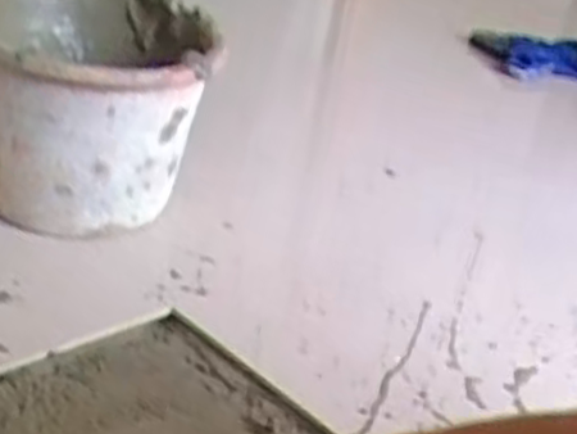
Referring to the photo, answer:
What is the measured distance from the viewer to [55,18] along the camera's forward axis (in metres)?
1.025

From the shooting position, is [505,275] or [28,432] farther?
[505,275]

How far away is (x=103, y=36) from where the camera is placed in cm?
103.7

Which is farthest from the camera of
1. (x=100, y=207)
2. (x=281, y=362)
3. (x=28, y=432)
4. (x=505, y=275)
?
(x=505, y=275)

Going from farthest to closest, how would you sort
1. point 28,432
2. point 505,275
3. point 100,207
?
point 505,275 → point 100,207 → point 28,432

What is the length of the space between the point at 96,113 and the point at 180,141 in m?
0.118

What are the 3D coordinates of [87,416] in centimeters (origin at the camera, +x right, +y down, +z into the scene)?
(-14.8, 14.7, 67.8)

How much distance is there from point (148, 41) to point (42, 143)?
0.774 ft

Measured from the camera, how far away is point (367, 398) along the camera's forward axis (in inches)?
29.36

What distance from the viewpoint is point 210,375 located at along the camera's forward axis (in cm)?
75.1

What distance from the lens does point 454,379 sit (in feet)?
2.548

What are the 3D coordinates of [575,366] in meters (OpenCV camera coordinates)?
(0.248, 0.129, 0.816)

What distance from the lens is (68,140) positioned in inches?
32.38

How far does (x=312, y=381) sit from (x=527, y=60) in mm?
1085

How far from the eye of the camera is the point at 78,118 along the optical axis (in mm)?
810

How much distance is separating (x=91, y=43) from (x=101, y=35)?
15 millimetres

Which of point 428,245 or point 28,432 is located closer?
point 28,432

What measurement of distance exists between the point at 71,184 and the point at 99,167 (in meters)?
0.031

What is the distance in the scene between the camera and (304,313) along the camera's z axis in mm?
828

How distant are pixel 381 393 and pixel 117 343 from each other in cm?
22.4

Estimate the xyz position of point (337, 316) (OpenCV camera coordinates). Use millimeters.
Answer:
(44, 88, 825)

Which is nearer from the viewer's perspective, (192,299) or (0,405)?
(0,405)

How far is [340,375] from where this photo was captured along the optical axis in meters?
0.763
